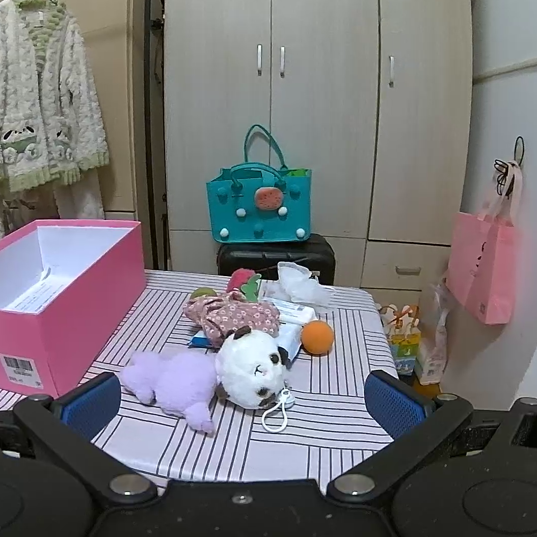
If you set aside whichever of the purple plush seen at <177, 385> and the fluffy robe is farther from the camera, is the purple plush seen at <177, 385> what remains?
yes
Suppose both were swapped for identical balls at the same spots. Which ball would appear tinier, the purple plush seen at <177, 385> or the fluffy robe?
the fluffy robe
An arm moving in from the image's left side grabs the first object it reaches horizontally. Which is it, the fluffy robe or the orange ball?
the fluffy robe
